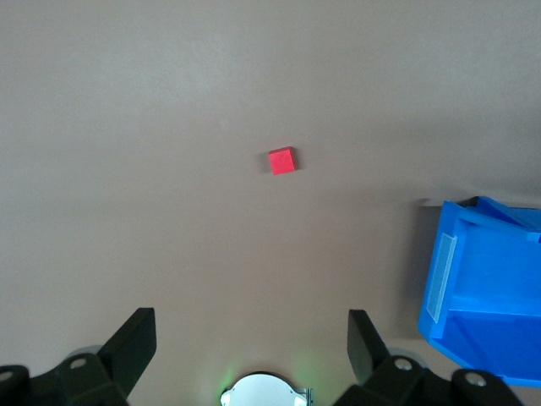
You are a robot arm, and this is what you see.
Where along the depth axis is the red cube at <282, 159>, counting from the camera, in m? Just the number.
0.532
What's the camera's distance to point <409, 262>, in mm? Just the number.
583
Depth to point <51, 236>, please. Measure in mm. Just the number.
637
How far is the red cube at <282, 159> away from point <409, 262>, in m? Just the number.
0.293
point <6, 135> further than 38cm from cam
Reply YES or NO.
YES.
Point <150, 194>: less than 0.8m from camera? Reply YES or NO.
YES.
